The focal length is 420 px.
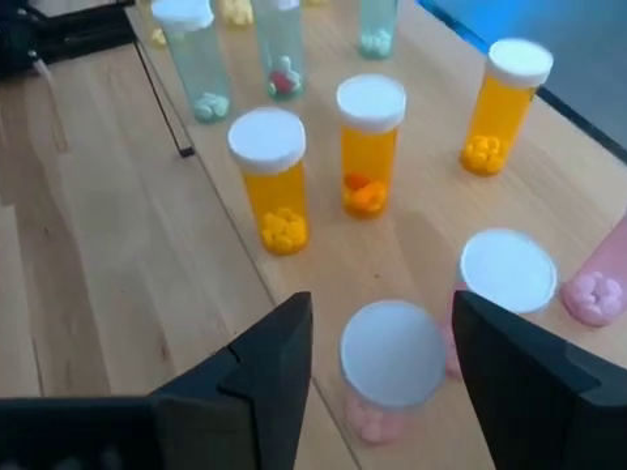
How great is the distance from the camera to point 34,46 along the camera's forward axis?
526 millimetres

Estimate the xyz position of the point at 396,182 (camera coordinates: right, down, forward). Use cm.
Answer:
(4.3, -2.7, 21.3)

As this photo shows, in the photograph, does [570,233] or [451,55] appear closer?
[570,233]

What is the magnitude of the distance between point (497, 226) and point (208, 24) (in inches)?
6.53

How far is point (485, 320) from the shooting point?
3.29 inches

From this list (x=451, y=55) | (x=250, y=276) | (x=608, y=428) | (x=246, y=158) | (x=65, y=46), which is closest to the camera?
(x=608, y=428)

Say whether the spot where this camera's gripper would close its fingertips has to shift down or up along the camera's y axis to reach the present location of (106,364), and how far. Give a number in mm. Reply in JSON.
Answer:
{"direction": "down", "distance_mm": 76}

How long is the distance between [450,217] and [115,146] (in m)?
0.378

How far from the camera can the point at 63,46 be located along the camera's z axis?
1.769ft

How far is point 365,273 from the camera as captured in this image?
0.184 meters

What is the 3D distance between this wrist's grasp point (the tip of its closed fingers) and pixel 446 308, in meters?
0.075

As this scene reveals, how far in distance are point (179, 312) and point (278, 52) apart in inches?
8.26

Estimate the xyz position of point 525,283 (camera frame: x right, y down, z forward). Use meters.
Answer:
(0.060, 0.014, 0.115)

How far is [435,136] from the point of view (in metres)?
0.230

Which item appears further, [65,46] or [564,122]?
[65,46]

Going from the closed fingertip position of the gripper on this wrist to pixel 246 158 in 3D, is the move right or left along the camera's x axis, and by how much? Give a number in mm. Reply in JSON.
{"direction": "left", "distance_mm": 42}

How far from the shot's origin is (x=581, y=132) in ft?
0.747

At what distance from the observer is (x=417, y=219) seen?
0.199 meters

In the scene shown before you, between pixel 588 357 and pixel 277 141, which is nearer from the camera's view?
pixel 588 357

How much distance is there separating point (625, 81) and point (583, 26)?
457 millimetres

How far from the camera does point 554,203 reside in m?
0.201

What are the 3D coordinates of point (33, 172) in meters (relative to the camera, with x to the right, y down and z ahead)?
(-0.273, -0.061, 0.435)

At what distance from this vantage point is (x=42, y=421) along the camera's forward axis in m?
0.037

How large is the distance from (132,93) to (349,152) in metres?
0.422

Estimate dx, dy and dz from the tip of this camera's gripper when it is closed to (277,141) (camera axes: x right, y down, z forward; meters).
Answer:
(-0.032, -0.050, 0.038)

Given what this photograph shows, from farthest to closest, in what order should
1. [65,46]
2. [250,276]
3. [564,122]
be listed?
[65,46]
[250,276]
[564,122]

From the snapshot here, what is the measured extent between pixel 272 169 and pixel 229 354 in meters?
0.084
